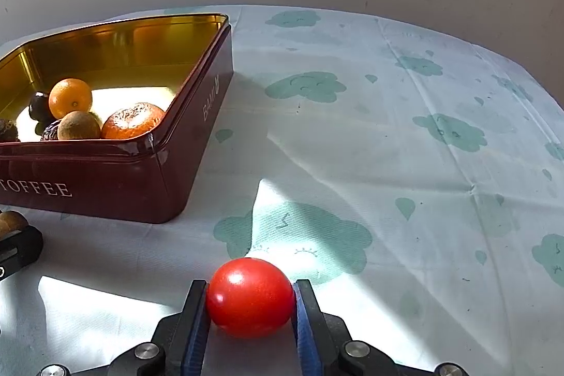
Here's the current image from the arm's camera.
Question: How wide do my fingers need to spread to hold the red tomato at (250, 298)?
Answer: I'd estimate 2.9 cm.

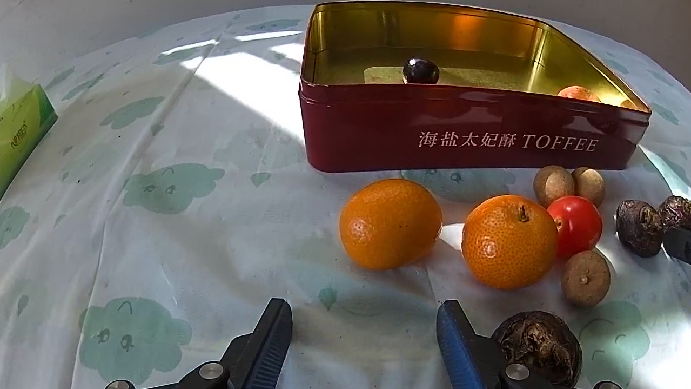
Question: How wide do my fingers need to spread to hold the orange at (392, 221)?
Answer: I'd estimate 4.1 cm.

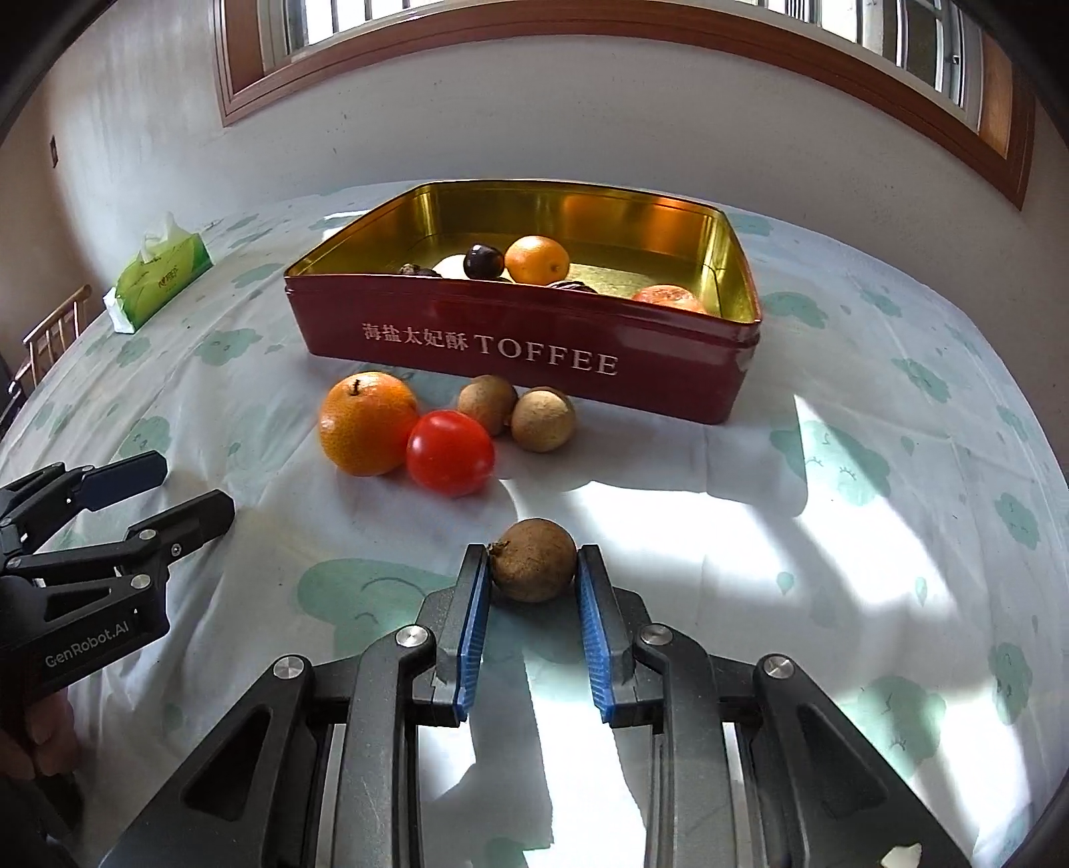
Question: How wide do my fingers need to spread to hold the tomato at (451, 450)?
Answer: I'd estimate 3.0 cm.

